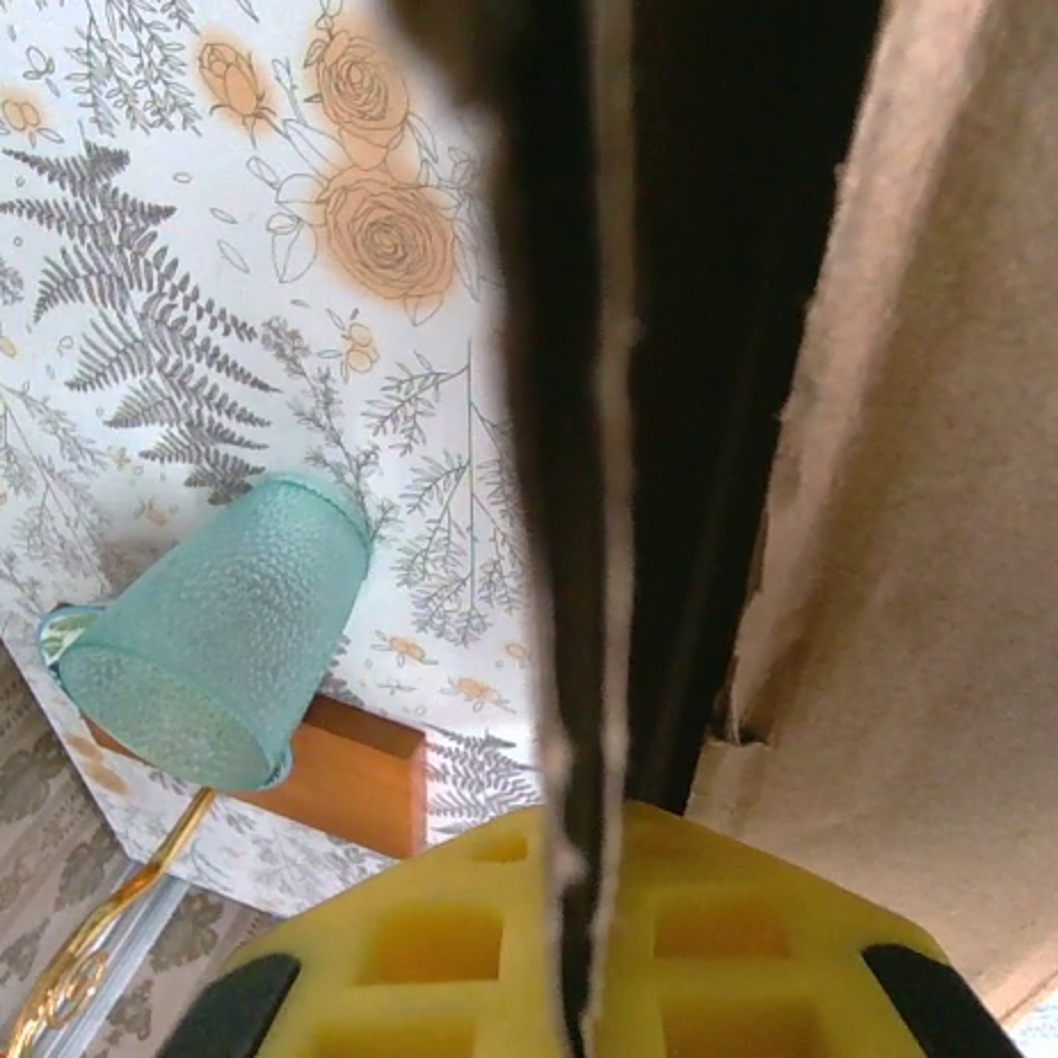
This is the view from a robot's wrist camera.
**Question:** To slide the teal cup away from the centre of the photo, which side of it should you push on, right or left?
A. left
B. right
**Answer:** B.

**Question:** Should the camera swing left or right to bring the teal cup toward the centre of the view?
A. left
B. right
**Answer:** A.

